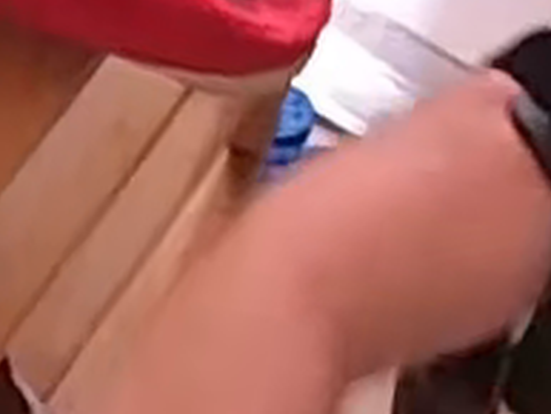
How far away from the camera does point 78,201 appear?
0.821 m

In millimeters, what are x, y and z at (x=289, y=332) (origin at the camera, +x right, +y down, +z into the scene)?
(3, 28, 374)

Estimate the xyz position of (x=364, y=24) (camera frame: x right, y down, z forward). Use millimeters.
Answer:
(81, -170, 1565)

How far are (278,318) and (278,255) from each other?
1.5 centimetres

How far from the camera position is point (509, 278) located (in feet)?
1.286

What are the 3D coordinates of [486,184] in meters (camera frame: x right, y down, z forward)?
(0.048, -0.005, 0.396)

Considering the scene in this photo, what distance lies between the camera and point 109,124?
2.778 feet

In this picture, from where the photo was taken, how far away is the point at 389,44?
1570mm

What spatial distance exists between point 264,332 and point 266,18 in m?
0.272

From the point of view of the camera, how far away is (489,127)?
0.400 meters

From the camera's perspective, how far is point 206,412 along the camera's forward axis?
36.5 cm

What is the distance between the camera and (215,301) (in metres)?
0.376

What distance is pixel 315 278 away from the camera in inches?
14.93

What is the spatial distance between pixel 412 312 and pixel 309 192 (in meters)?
0.036

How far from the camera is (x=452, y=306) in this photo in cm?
38.9
